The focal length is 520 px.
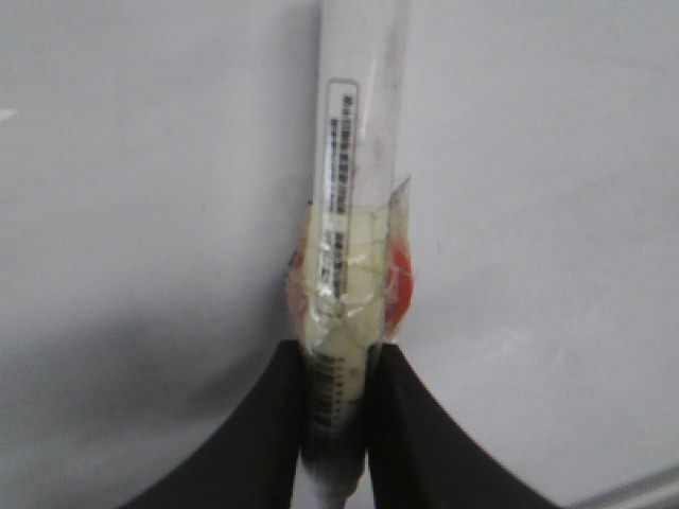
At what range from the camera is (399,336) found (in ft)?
0.51

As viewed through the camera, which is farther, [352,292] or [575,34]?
[575,34]

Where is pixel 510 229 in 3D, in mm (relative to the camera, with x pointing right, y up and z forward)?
(47, 1, 145)

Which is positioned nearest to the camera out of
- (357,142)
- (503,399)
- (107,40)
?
(357,142)

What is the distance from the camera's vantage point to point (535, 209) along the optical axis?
14.3cm

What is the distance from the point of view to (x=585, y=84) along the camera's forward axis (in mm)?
131

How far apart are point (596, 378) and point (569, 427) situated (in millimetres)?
22

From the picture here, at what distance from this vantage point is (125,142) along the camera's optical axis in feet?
0.39

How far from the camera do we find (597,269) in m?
0.16

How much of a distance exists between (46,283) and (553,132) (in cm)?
13.3

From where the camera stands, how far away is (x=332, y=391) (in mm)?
98

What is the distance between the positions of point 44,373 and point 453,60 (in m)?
0.13

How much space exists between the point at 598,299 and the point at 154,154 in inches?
5.26

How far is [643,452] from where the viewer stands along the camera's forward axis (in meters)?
0.20

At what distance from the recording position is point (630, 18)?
0.412ft

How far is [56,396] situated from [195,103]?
91 millimetres

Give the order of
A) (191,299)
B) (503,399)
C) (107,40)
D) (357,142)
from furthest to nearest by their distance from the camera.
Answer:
(503,399)
(191,299)
(107,40)
(357,142)

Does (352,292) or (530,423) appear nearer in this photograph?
(352,292)

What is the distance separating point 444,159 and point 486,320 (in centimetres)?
5.4

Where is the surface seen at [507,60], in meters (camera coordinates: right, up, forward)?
(0.040, 0.041, 0.125)

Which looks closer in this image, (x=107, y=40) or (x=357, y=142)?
(x=357, y=142)

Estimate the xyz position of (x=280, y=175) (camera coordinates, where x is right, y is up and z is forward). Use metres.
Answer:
(-0.015, 0.014, 0.127)

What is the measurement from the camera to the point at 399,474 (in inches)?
3.03
